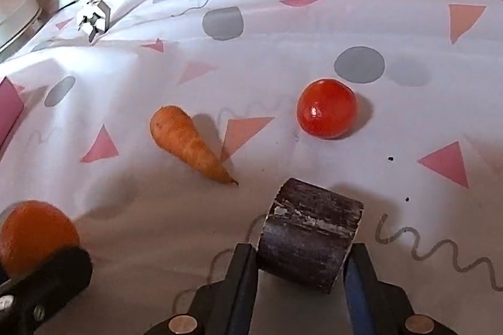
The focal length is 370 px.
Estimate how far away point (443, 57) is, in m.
0.215
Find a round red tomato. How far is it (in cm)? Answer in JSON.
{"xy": [325, 105], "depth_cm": 17.1}
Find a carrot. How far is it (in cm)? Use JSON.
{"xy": [172, 127], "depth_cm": 17.3}
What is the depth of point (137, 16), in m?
0.312
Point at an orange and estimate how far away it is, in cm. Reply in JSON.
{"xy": [34, 230], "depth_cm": 11.9}
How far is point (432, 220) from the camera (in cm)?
14.4
